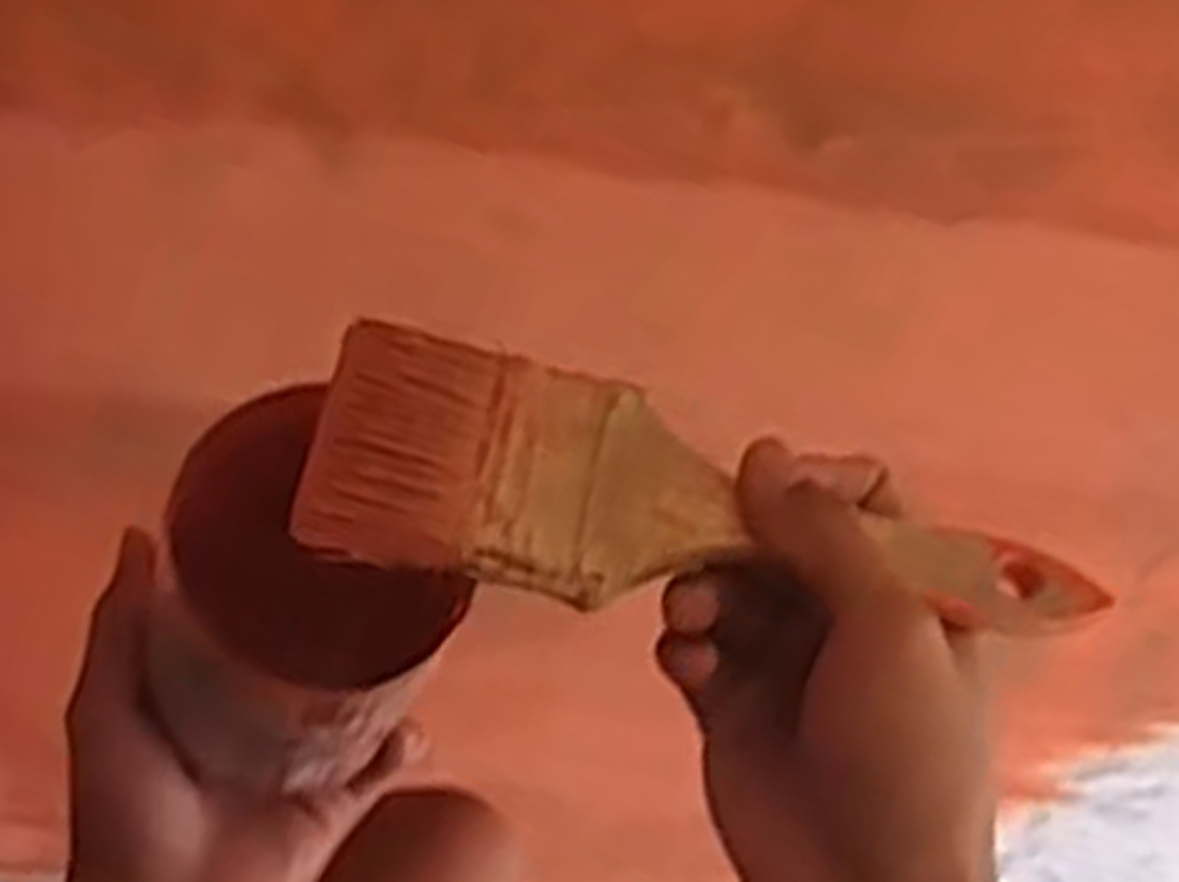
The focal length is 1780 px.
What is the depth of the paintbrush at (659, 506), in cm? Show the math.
Opposite edges: (316, 422), (1094, 614)
True size across the view ≈ 20.2 cm
Apparent size = √((1094 - 316)² + (614 - 422)²) = 801 px
Distance = focal length · true size / apparent size = 1780 · 20.2 / 801 = 44.9 cm
